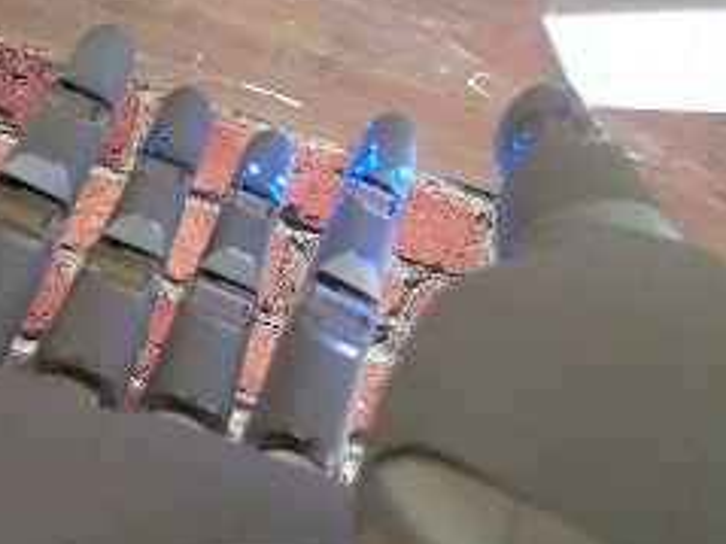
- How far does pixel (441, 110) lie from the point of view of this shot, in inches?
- approx. 16.4 in
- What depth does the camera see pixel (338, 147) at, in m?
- approx. 0.547 m
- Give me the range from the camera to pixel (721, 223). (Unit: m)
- approx. 0.521 m
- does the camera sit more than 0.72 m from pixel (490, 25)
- nope
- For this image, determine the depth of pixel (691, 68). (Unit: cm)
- approx. 17.1 cm
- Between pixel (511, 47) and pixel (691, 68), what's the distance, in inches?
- approx. 5.9 in
